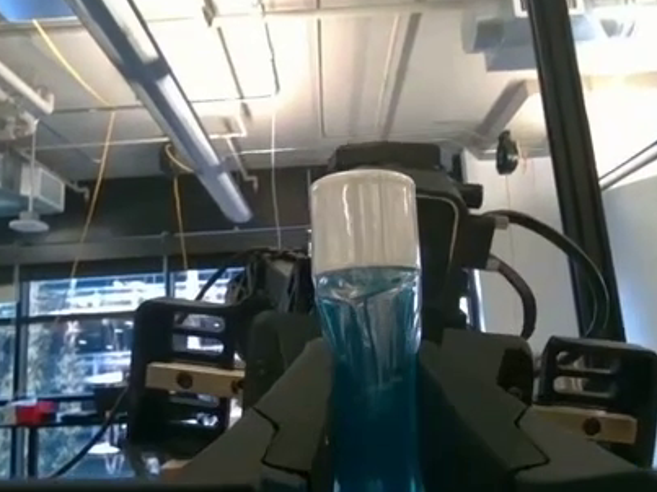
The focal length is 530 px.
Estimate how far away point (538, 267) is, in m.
3.953
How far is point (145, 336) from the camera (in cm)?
19.6
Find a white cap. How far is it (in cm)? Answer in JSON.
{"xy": [362, 199], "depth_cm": 9.5}
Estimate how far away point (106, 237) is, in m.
4.644
